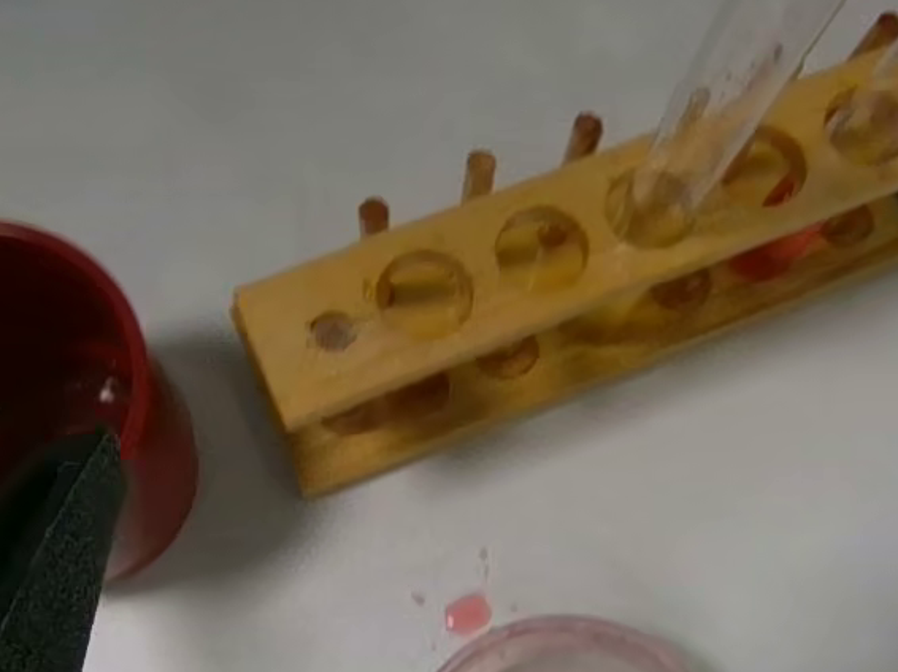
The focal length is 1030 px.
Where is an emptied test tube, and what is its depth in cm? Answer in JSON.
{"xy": [700, 151], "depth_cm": 21.5}
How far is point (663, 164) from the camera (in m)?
0.228
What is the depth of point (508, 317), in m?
0.239
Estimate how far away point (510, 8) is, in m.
0.355
